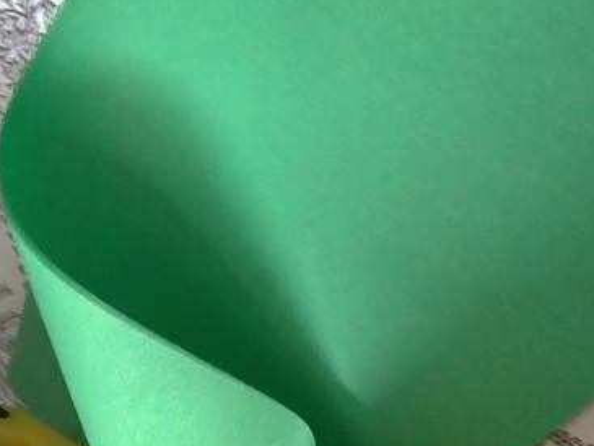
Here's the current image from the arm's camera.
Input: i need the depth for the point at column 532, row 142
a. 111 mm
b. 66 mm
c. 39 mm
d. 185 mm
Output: b
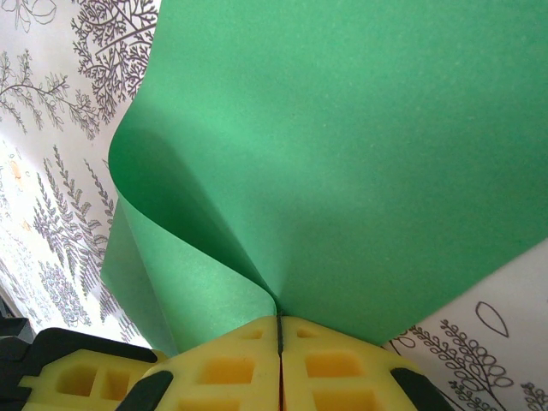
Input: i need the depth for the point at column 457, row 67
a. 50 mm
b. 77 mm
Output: a
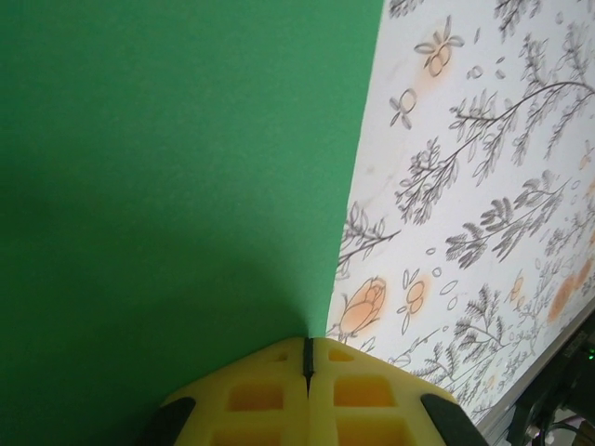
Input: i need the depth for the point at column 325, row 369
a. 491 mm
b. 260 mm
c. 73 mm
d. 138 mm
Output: c
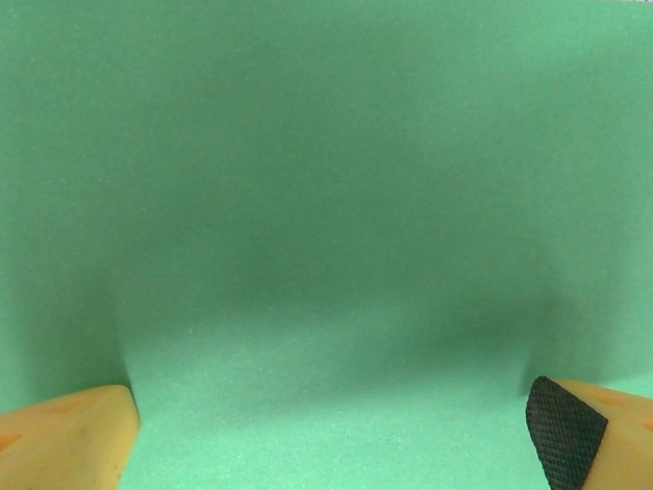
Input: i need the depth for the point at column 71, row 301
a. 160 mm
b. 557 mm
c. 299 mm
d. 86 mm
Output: d
